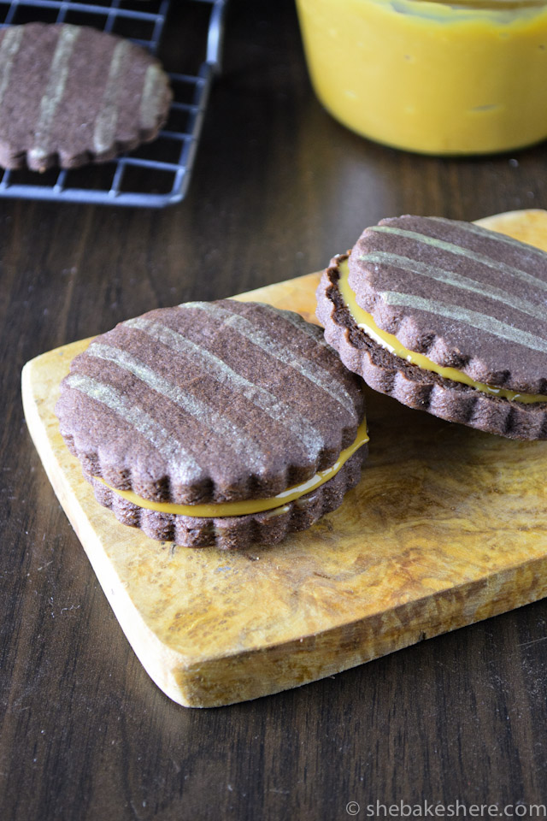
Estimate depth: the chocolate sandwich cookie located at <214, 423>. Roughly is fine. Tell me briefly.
It's roughly 28 cm from the lens.
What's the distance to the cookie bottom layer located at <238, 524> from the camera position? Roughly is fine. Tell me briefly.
Maybe 28 cm.
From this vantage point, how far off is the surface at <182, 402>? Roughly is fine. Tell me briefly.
Maybe 29 cm.
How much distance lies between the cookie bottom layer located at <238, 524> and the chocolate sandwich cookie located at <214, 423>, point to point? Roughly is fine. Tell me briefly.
About 2 cm apart.
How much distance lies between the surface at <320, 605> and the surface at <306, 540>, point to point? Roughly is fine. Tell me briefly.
Roughly 2 cm in a straight line.
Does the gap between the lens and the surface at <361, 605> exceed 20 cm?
yes
